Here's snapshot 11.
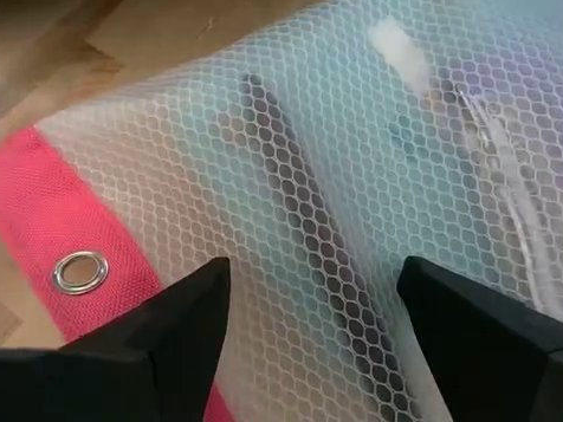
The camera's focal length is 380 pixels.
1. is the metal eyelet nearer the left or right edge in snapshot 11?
left
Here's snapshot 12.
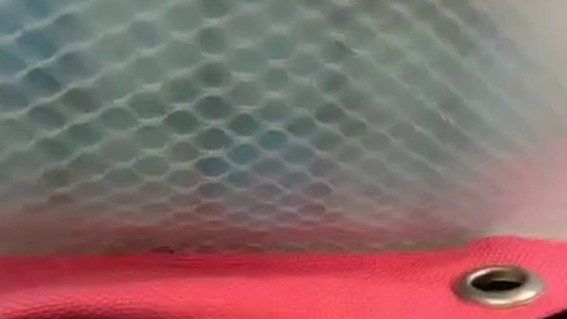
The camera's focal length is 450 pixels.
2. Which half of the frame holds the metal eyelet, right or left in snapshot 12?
right
